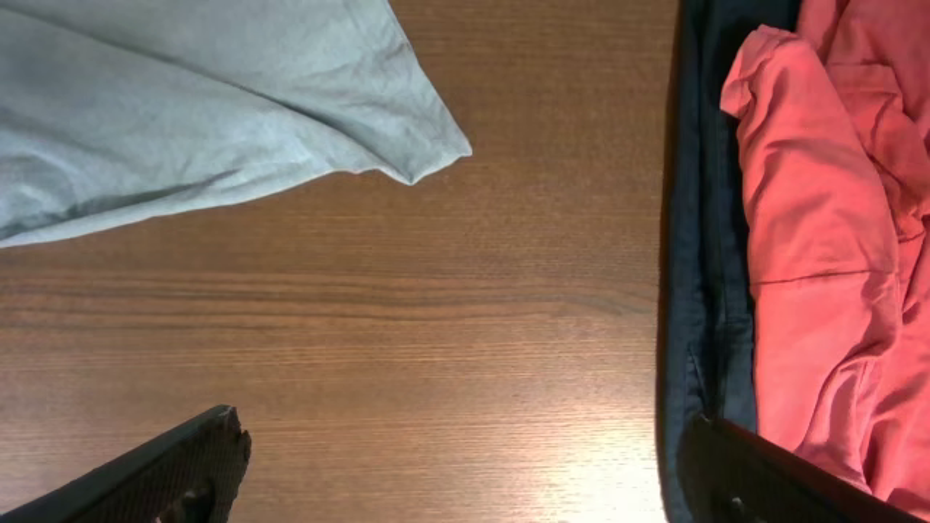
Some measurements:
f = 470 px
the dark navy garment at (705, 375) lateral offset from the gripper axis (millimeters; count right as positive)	167
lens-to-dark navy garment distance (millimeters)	322
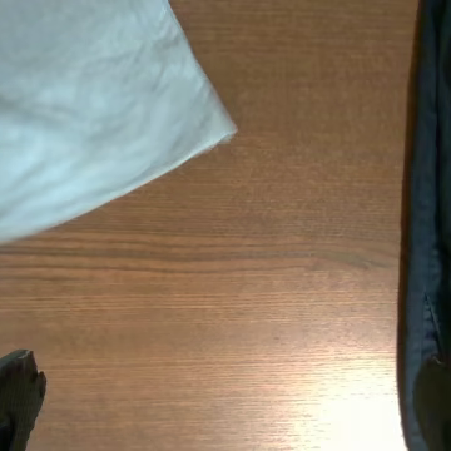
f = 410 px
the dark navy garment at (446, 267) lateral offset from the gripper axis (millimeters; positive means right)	172
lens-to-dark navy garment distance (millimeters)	320
